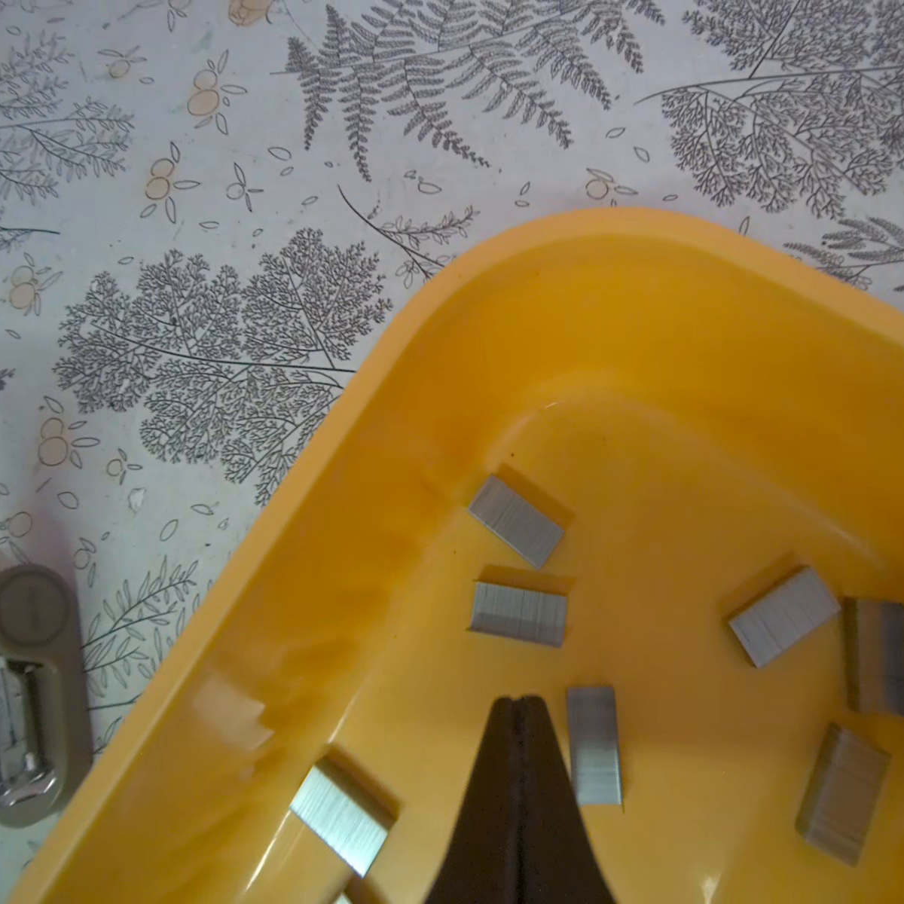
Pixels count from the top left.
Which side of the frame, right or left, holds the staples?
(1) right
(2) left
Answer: (1) right
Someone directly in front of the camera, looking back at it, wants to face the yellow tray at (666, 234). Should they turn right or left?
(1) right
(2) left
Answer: (2) left
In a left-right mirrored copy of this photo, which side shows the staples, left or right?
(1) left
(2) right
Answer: (1) left
